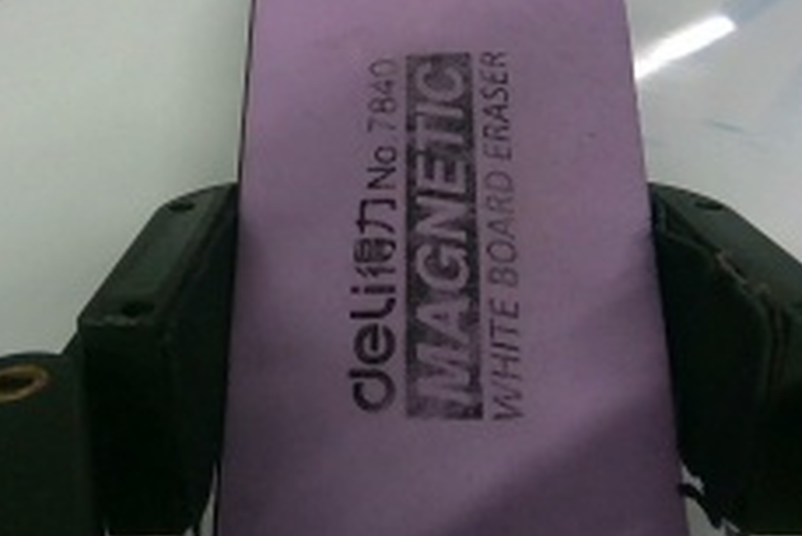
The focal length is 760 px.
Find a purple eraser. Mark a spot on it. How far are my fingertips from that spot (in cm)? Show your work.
Where the fingertips would meet: at (429, 268), depth: about 11.4 cm
Purple eraser: at (450, 464), depth: about 7.6 cm
Forward = object depth - fingertip depth = 7.6 - 11.4 = -3.8 cm
Right of the fingertips: about -0.1 cm
Down from the fingertips: about 1.7 cm
Total distance = sqrt(forward^2 + right^2 + down^2) = sqrt((-3.8)^2 + (-0.1)^2 + 1.7^2) = 4.2 cm
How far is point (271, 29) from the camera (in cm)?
9.4
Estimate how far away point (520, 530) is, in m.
0.075
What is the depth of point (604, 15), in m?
0.091
